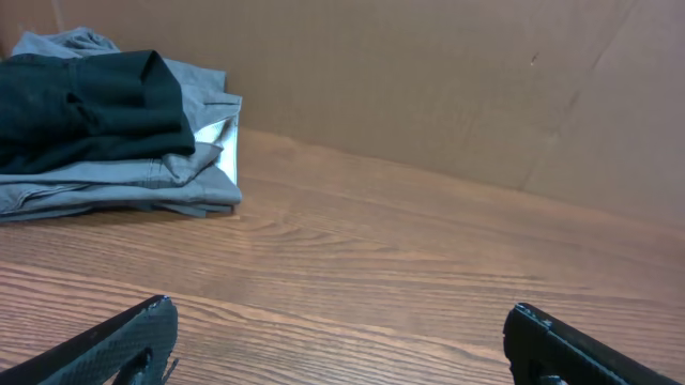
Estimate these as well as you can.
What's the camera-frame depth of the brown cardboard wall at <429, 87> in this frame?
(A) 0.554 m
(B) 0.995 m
A
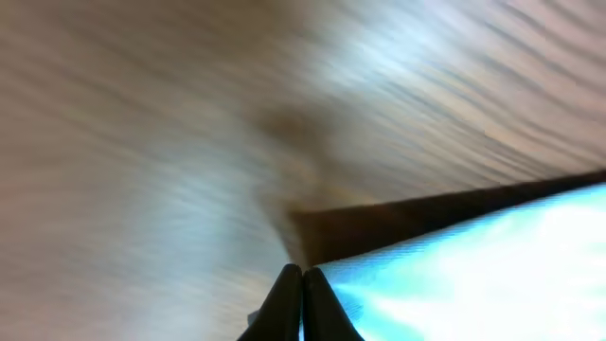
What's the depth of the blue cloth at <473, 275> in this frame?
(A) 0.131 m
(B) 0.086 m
A
